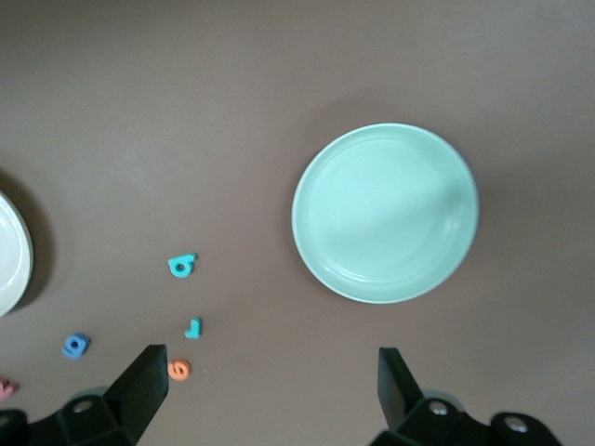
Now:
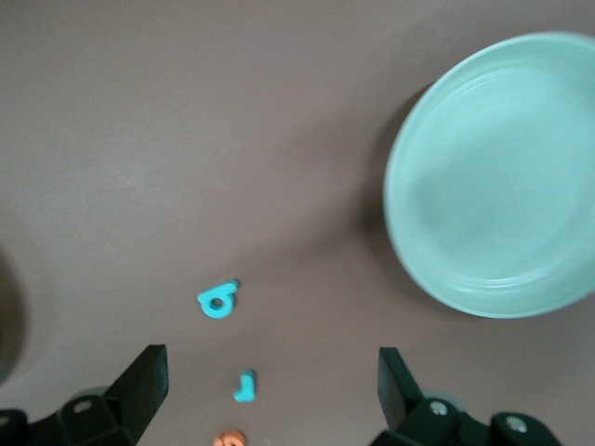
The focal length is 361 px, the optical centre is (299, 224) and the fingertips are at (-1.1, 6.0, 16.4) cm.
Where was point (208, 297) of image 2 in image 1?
[175, 262]
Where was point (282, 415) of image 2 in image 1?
[217, 353]
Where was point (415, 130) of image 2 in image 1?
[316, 171]
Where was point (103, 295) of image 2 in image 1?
[106, 253]
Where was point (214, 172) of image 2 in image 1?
[188, 181]
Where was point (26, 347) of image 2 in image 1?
[50, 281]
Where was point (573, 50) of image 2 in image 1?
[421, 135]
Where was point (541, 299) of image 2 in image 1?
[400, 293]
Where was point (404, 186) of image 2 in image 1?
[308, 207]
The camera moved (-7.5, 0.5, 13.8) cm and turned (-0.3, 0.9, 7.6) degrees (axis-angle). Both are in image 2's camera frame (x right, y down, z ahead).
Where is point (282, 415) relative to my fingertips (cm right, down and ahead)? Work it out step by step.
Match in image 1: (217, 353)
Lens distortion: small
With the camera's turn undone = (217, 353) rotated by (0.3, -0.9, -7.6) degrees = (229, 361)
Shift in y = 361 − 415 = -54 px
Pixels from centre = 361 − 224 = 137 px
Depth = (focal length × move down − pixels from centre × move ahead) ÷ shift = (361 × 0.5 − 137 × 13.8) ÷ (-54) = (180.5 − 1890.6) ÷ (-54) = -1710.1 ÷ (-54) = 31.7 cm
Right of the camera ≈ -1.6 cm
Down from the camera ≈ 17.0 cm
Offset = (right, down, depth) − fingertips = (-1.6, 17.0, 31.7) − (-1.1, 6.0, 16.4) = (-0.5, 11.0, 15.3) cm
Is that point where the fingertips would close? no
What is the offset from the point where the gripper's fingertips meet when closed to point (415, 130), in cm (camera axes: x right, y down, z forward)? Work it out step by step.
Match in image 1: (316, 171)
Lens distortion: small
With the camera's turn undone = (316, 171) rotated by (0.3, -0.9, -7.6) degrees = (303, 168)
Shift in x = 303 − 415 = -112 px
Pixels from centre = 303 − 299 = 4 px
Depth = (focal length × move right − pixels from centre × move ahead) ÷ shift = (361 × (-7.5) − 4 × 13.8) ÷ (-112) = (-2707.5 − 55.2) ÷ (-112) = -2762.7 ÷ (-112) = 24.7 cm
Right of the camera = (x − centre x) × depth ÷ focal length = (415 − 299) × 24.7 ÷ 361 = 7.9 cm
Down from the camera = (y − centre y) × depth ÷ focal length = (130 − 224) × 24.7 ÷ 361 = -6.4 cm
Offset = (right, down, depth) − fingertips = (7.9, -6.4, 24.7) − (-1.1, 6.0, 16.4) = (9.0, -12.4, 8.3) cm
Is that point where the fingertips would close? no
